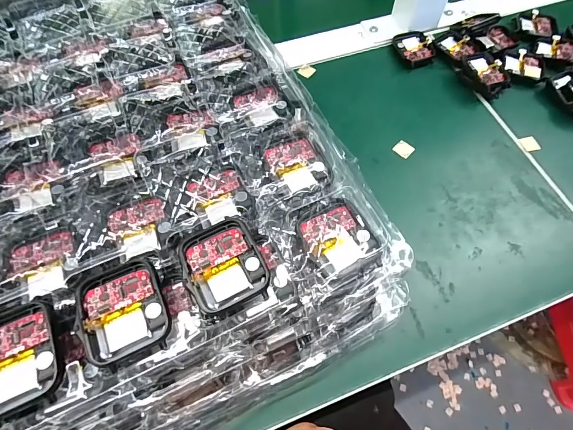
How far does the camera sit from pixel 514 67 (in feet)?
1.127

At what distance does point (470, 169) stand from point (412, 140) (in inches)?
2.25

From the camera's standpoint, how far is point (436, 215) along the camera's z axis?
0.923 ft

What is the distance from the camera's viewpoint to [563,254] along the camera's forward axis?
0.867ft

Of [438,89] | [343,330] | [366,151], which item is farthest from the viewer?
[438,89]

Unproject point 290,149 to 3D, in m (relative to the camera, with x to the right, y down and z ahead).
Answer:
(0.003, -0.041, 0.214)

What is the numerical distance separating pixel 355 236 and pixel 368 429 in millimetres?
207

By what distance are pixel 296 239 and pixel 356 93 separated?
0.221m

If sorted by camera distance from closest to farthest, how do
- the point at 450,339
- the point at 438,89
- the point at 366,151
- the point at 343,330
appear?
the point at 343,330
the point at 450,339
the point at 366,151
the point at 438,89

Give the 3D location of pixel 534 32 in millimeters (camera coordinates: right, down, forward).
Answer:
(277, -204, 367)

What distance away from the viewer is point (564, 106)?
12.68 inches

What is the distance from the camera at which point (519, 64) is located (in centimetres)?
34.5

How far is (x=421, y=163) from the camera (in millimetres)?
302

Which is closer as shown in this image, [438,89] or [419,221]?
[419,221]

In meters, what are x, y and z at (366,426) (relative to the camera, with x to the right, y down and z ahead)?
(0.071, 0.185, 0.294)

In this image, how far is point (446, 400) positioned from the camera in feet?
2.773

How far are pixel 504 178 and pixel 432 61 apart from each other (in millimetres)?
148

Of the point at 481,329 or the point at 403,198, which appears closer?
the point at 481,329

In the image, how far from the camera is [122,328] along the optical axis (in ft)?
0.530

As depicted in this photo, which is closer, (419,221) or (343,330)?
(343,330)

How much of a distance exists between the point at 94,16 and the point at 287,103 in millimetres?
165

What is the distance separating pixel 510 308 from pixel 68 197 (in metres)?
0.304

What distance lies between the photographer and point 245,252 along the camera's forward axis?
0.575 ft
